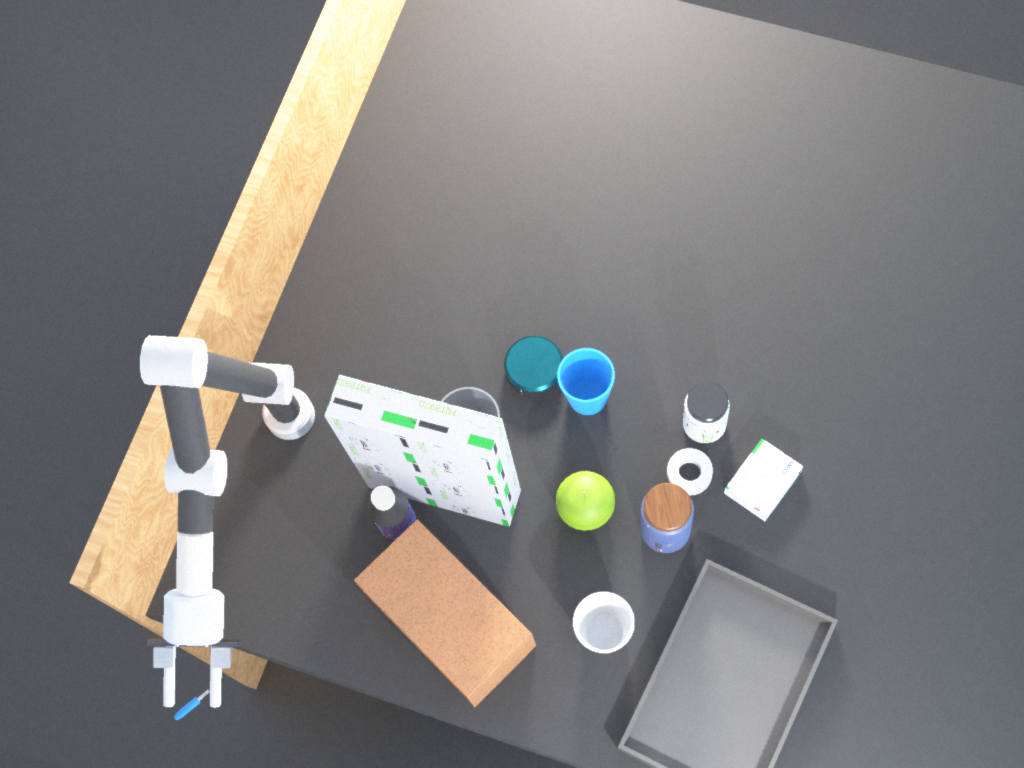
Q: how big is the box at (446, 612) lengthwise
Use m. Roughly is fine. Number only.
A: 0.2
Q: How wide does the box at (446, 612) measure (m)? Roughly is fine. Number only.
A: 0.1
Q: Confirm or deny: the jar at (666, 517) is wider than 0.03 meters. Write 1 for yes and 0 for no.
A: 1
